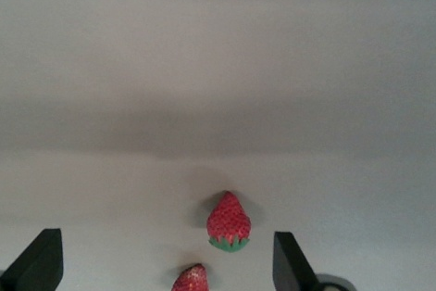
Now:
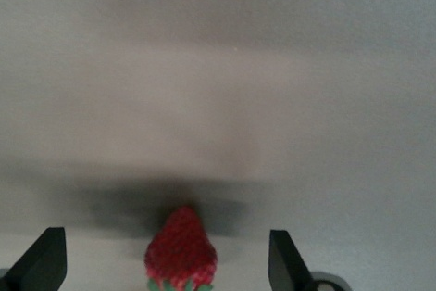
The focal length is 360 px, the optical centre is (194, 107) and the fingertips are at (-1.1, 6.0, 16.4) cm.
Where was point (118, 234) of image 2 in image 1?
[185, 211]
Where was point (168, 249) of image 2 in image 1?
[222, 219]
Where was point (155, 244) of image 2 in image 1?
[213, 216]
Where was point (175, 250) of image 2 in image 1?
[227, 219]
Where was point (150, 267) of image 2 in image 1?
[211, 229]
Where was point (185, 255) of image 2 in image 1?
[232, 222]
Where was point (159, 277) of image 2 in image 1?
[217, 234]
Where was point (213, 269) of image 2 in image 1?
[249, 229]
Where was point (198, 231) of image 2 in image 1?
[239, 207]
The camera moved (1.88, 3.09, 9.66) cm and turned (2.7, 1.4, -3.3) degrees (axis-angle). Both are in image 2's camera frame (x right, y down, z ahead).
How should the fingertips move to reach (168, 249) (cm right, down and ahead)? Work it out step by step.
In image 1: (222, 219)
Lens distortion: small
Without the rotation = (222, 219) rotated by (-2.7, -1.4, 3.3) degrees = (206, 239)
Disparity in x = 206 - 168 = 38 px
Pixels from centre = 206 - 194 = 12 px
Depth = (focal length * move right - pixels from centre * move ahead) / disparity = (360 * 1.88 - 12 * 9.66) / 38 = (676.8 - 115.92) / 38 = 560.88 / 38 = 14.8 cm
Right of the camera = (x - centre x) * depth / focal length = (168 - 194) * 14.8 / 360 = -1.1 cm
Down from the camera = (y - centre y) * depth / focal length = (249 - 107) * 14.8 / 360 = 5.8 cm
Offset = (right, down, depth) - fingertips = (-1.1, 5.8, 14.8) - (-1.1, 6.0, 16.4) = (0.0, -0.2, -1.6) cm
If I closed now, would that point be between the fingertips? yes
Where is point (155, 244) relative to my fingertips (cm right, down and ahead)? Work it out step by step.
In image 1: (213, 216)
Lens distortion: small
Without the rotation = (213, 216) rotated by (-2.7, -1.4, 3.3) degrees = (198, 235)
Disparity in x = 198 - 155 = 43 px
Pixels from centre = 198 - 194 = 4 px
Depth = (focal length * move right - pixels from centre * move ahead) / disparity = (360 * 1.88 - 4 * 9.66) / 43 = (676.8 - 38.64) / 43 = 638.16 / 43 = 14.8 cm
Right of the camera = (x - centre x) * depth / focal length = (155 - 194) * 14.8 / 360 = -1.6 cm
Down from the camera = (y - centre y) * depth / focal length = (244 - 107) * 14.8 / 360 = 5.6 cm
Offset = (right, down, depth) - fingertips = (-1.6, 5.6, 14.8) - (-1.1, 6.0, 16.4) = (-0.5, -0.4, -1.6) cm
If I closed now, would that point be between the fingertips? yes
